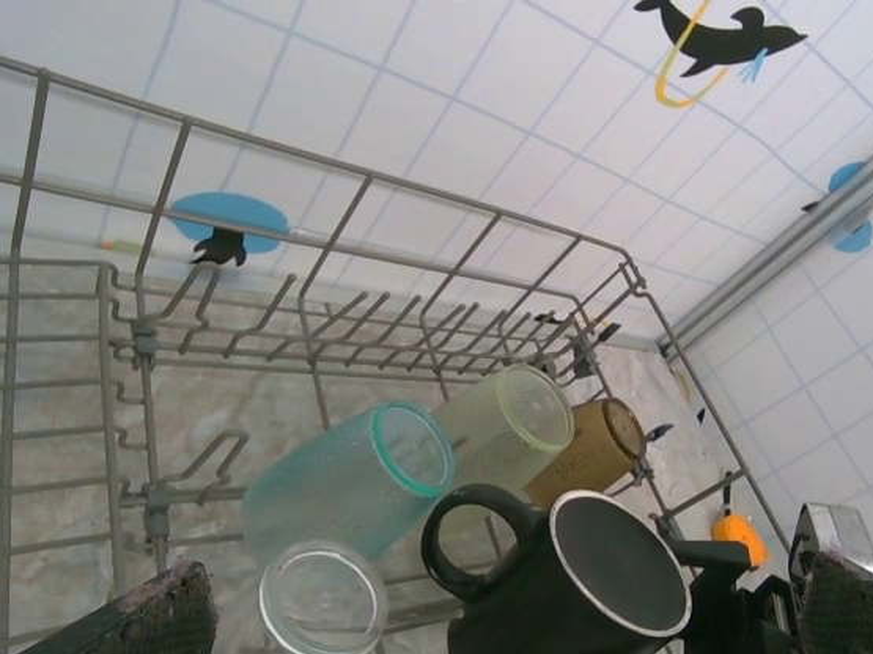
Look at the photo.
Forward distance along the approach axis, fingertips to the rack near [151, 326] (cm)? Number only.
28.5
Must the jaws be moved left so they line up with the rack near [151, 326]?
Yes
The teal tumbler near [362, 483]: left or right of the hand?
left
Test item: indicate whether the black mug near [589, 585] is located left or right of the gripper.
right
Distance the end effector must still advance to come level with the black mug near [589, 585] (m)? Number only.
0.121
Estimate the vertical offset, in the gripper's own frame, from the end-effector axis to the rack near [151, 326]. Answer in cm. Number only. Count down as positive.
7.3
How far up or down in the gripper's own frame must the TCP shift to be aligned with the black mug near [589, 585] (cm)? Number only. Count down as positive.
12.3
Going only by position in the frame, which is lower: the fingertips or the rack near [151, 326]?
The fingertips
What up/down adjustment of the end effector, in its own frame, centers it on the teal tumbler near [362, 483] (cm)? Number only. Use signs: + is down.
10.5
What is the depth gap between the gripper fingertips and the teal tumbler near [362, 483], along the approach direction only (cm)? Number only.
16.7
